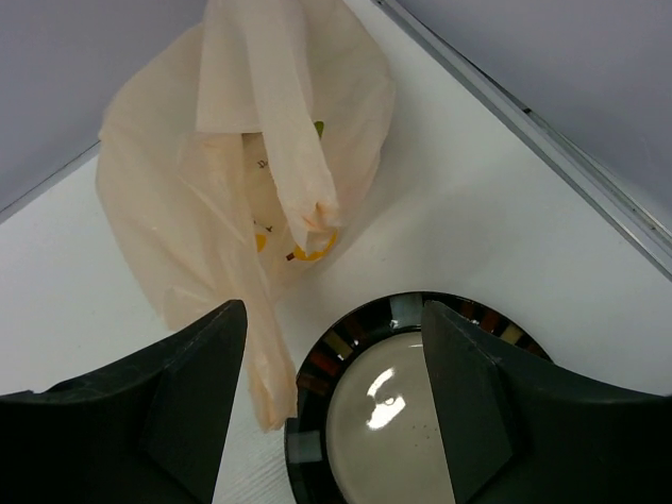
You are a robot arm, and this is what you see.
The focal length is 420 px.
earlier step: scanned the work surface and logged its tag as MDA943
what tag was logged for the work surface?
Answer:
the work surface's tag was logged as MDA943.
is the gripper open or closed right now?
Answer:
it's open
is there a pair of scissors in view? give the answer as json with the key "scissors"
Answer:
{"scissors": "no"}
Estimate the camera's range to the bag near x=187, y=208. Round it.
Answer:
Looks like 30 centimetres.
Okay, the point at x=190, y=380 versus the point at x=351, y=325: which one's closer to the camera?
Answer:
Closer: the point at x=190, y=380
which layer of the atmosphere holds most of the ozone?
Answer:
the stratosphere
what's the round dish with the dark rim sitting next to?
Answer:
a crumpled pale plastic bag
